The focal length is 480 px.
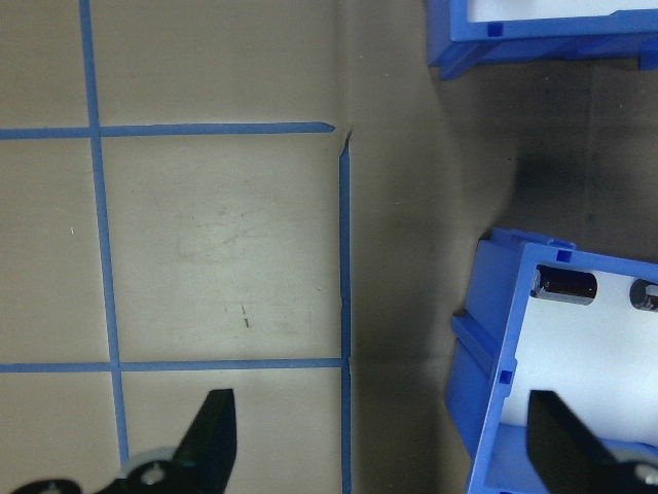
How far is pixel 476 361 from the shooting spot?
415 millimetres

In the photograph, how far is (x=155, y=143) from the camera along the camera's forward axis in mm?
462

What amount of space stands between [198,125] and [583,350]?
0.434m

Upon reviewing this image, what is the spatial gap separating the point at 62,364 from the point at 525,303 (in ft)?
1.500

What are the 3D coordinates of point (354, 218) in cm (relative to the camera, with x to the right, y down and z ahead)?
(2.1, -2.9, 47.2)

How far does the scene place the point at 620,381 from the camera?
47.1 cm

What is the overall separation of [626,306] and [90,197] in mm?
534

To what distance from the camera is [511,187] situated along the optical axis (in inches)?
18.37

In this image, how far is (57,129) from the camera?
0.461m

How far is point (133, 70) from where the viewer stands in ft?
1.483

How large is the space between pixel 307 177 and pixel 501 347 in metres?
0.236

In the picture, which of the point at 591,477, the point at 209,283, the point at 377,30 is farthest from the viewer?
the point at 209,283

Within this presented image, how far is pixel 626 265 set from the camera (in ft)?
1.109

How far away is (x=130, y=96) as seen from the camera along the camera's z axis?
0.456 meters

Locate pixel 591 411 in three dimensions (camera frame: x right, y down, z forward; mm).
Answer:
(258, 163, 474)

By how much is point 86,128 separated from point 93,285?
156 mm

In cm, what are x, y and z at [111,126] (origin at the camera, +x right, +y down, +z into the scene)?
(-21.5, -11.7, 46.0)

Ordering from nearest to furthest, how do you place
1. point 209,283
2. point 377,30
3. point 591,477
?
point 591,477
point 377,30
point 209,283

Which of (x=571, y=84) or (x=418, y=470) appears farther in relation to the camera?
(x=418, y=470)

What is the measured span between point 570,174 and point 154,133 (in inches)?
15.98

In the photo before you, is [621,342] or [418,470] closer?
[621,342]

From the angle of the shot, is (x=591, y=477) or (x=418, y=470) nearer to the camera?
(x=591, y=477)

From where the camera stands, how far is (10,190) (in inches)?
18.50
